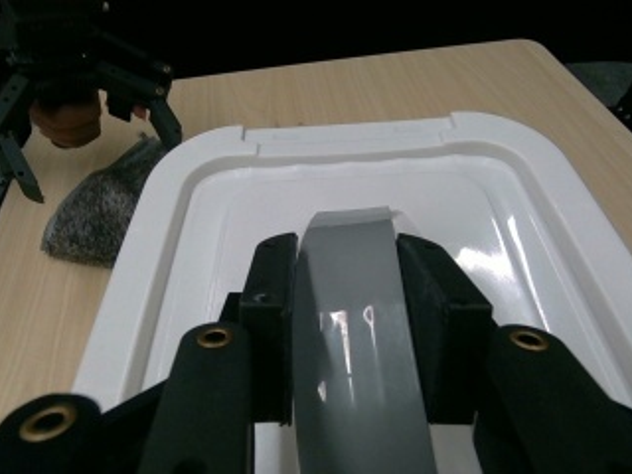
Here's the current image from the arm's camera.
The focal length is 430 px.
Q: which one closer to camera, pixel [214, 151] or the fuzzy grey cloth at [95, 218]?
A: pixel [214, 151]
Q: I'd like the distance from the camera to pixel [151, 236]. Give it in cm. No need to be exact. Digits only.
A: 15
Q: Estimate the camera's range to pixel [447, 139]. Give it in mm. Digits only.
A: 183
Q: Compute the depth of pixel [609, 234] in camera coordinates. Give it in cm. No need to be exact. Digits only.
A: 14
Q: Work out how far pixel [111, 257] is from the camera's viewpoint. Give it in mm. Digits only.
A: 324
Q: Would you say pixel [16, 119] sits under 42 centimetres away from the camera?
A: Yes.
